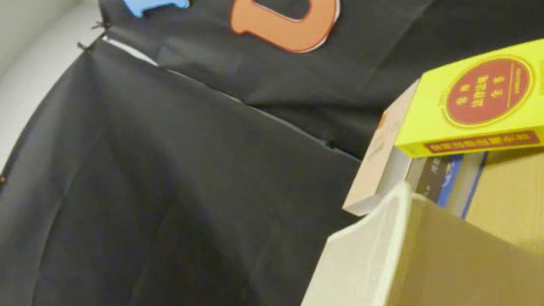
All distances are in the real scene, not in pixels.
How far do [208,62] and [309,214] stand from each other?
71.7 centimetres

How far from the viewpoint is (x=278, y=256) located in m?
1.000

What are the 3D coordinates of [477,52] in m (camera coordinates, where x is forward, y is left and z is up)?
(0.540, -0.411, 0.265)

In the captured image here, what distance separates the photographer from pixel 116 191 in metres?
1.055

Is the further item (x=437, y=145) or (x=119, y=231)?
(x=119, y=231)

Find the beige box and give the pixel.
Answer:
(473, 303)

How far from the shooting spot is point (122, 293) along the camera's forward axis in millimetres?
924

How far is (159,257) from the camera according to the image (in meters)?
0.987

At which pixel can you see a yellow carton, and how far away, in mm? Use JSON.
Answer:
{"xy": [492, 98], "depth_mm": 333}

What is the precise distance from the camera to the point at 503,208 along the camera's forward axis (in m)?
0.301

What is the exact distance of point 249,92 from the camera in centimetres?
114.4

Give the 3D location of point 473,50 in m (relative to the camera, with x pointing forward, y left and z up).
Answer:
(0.542, -0.402, 0.269)

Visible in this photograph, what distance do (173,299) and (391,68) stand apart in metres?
1.044

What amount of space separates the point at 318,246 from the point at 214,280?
14.93 inches

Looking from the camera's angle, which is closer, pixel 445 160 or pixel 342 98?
pixel 445 160

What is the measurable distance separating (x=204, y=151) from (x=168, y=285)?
1.779 feet

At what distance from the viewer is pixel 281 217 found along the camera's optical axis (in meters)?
1.040

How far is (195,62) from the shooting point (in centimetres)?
113.7

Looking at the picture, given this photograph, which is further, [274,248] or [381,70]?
[274,248]
